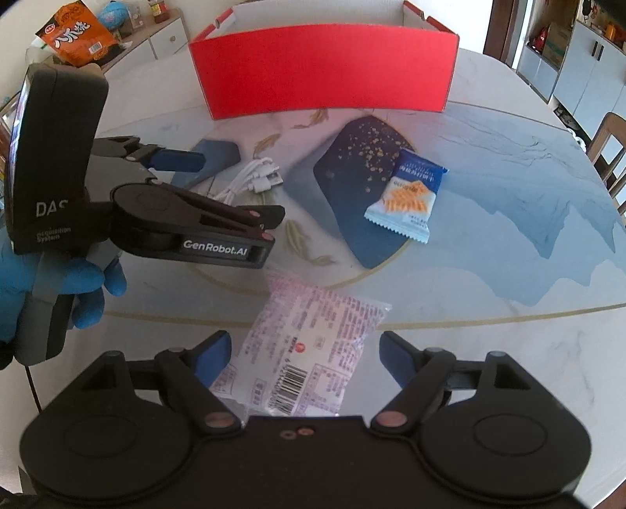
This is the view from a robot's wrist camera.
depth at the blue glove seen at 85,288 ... 12.2cm.
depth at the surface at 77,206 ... 9.1cm.
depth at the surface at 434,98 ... 27.2cm.
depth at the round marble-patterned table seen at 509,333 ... 16.7cm.
